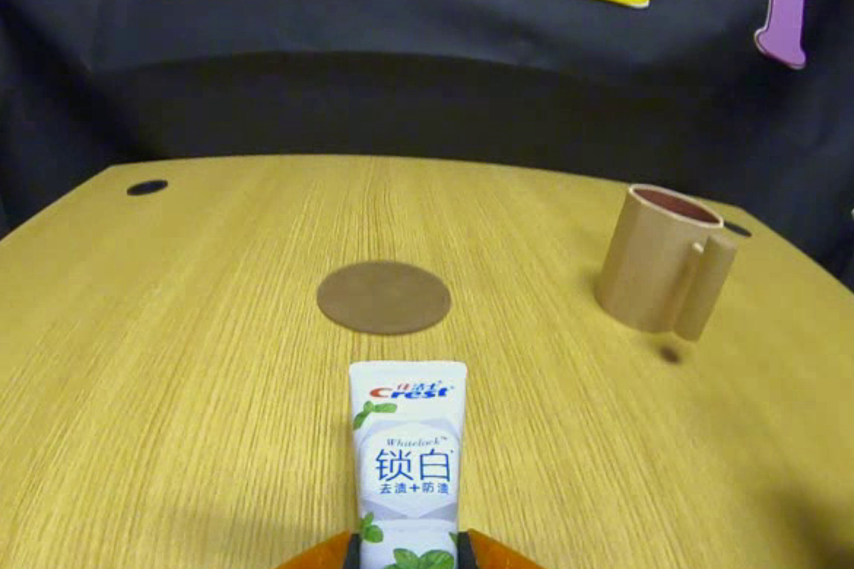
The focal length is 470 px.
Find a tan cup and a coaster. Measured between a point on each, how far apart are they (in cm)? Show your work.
Tan cup: at (669, 250), depth ≈ 26.3 cm
Coaster: at (377, 296), depth ≈ 31.9 cm
Gap across the image ≈ 19.3 cm
Depth gap = 31.9 − 26.3 = 5.6 cm
Straight-line distance = √(gap across the image² + depth gap²) = √(19.3² + 5.6²) = 20.1 cm
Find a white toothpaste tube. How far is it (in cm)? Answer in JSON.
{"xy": [409, 391], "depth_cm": 15.0}
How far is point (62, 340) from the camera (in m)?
0.25
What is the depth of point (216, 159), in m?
0.56
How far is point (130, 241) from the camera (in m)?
0.37
